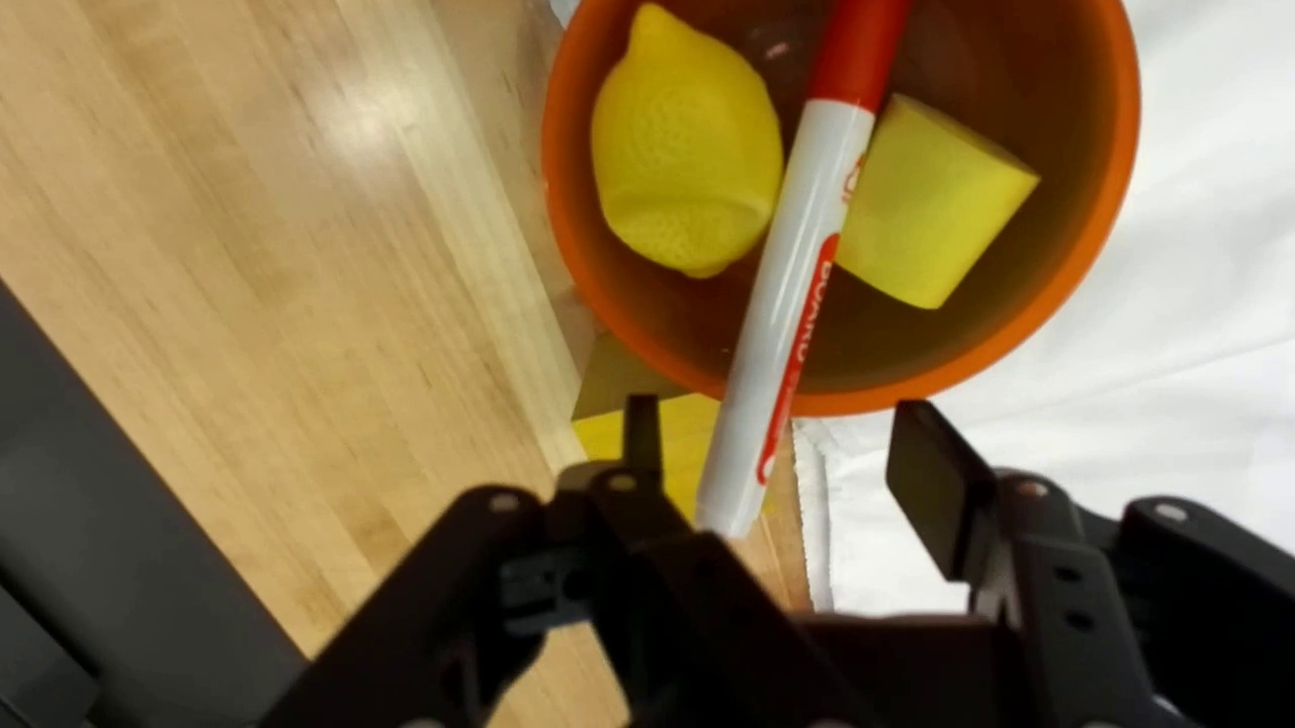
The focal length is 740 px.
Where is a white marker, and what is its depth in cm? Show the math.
Location: (780, 304)
Edges: (763, 252), (828, 272)
Size in the image = sqrt((828 - 763)^2 + (272 - 252)^2) = 68 px
Real size ≈ 1.4 cm
Depth = focal length * real size / size in the image = 740 * 1.4 / 68 = 15.2 cm
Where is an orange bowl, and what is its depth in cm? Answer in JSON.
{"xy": [1098, 216], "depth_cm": 15.7}
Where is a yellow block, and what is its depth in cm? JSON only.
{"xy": [936, 202], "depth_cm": 15.8}
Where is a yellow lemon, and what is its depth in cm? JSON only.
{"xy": [687, 151], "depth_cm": 15.3}
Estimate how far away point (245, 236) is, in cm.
25.5
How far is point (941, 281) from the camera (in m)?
0.169
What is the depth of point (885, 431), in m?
0.266
